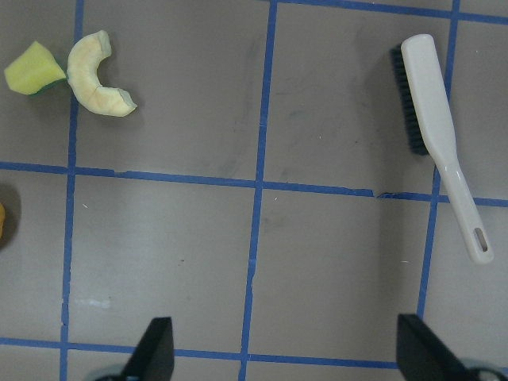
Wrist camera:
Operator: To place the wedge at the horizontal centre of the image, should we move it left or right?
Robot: right
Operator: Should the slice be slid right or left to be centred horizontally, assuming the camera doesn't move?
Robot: right
